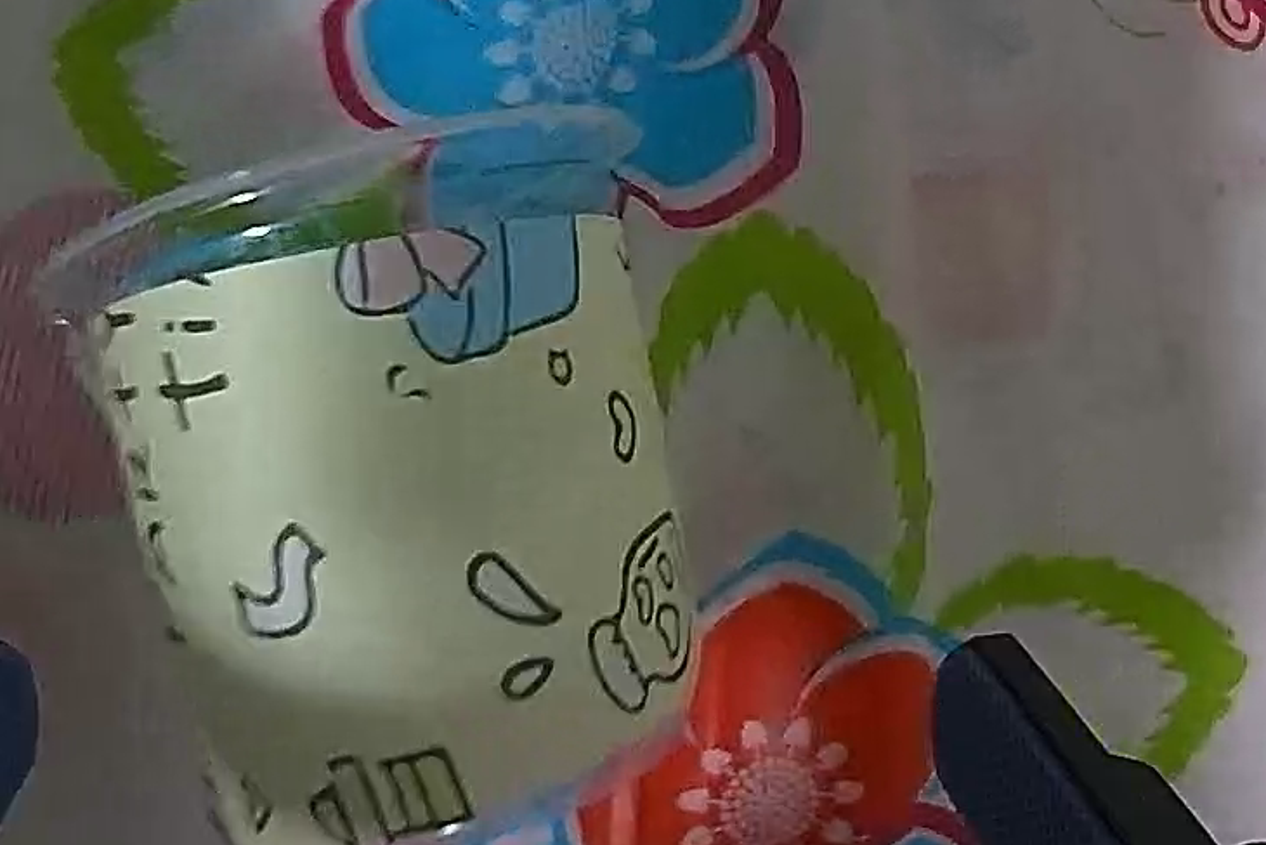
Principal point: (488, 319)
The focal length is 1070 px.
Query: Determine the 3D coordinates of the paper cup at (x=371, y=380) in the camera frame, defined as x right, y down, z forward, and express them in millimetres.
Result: (-11, 4, 98)
